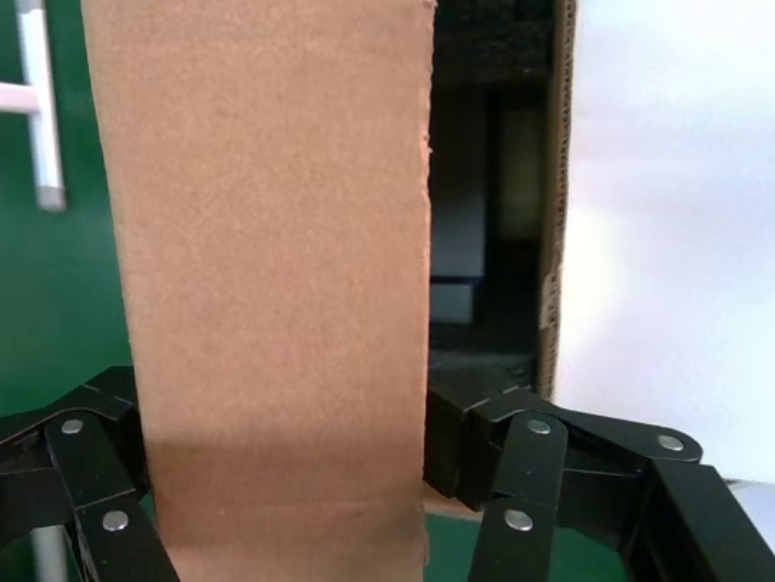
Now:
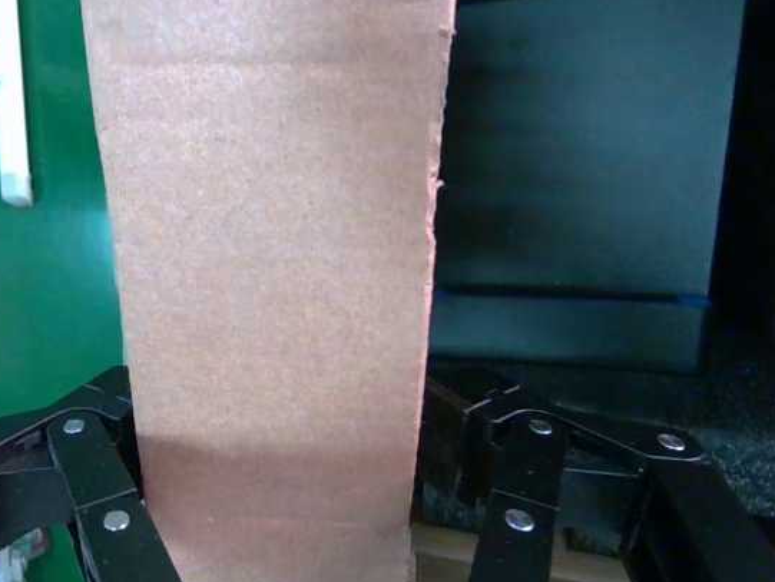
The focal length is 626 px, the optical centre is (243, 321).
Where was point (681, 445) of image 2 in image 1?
on the gripper
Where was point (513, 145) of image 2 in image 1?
hidden
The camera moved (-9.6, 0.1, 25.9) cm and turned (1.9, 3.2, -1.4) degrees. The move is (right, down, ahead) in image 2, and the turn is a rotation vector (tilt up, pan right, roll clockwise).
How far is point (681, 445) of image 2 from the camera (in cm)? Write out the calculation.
Same point in image 1: it moves with the camera, so can't triangulate
Estimated depth ≈ 11.3 cm
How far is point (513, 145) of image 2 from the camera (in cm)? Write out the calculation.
Same point in image 1: hidden, so can't triangulate
Estimated depth ≈ 41.1 cm
